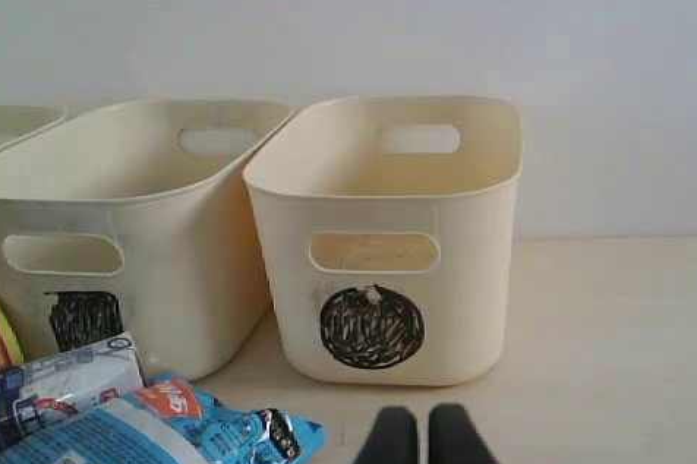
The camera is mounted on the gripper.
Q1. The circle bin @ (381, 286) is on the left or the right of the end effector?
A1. Left

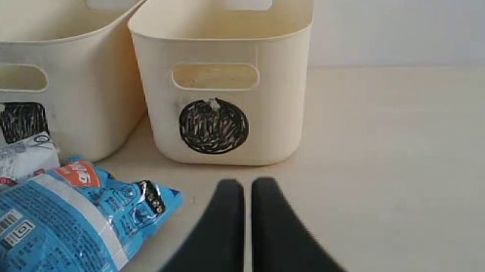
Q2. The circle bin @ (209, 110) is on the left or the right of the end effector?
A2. Left

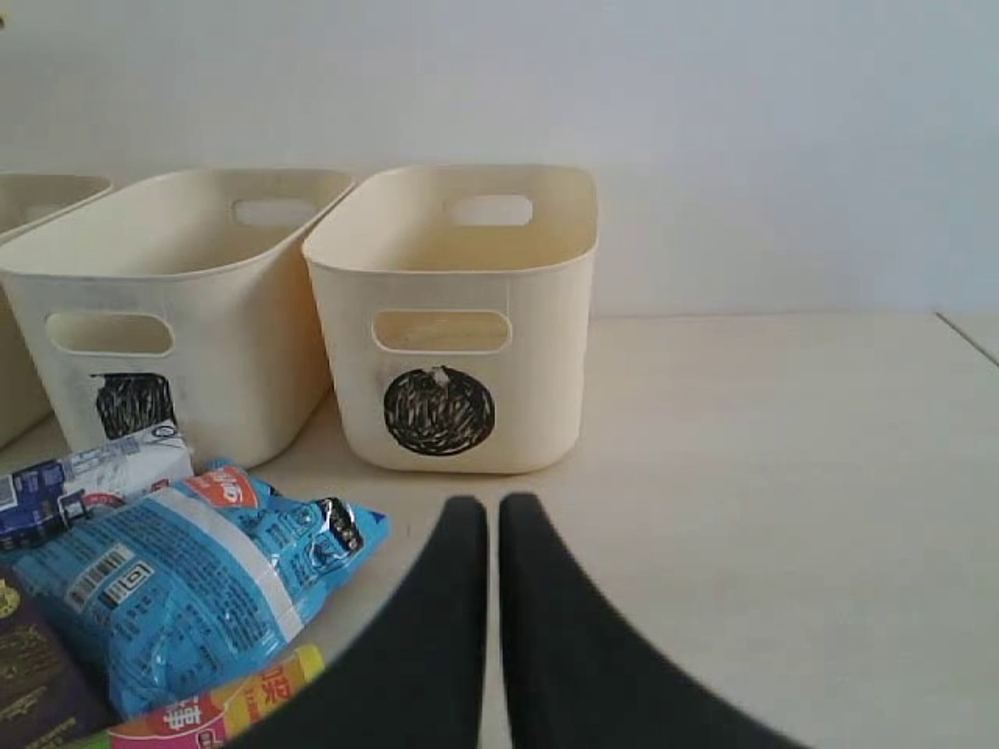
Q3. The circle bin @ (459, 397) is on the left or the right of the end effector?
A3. Left

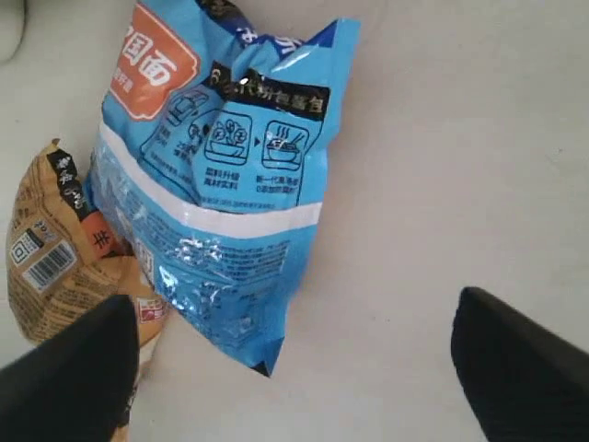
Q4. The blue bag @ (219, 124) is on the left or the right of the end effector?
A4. Left

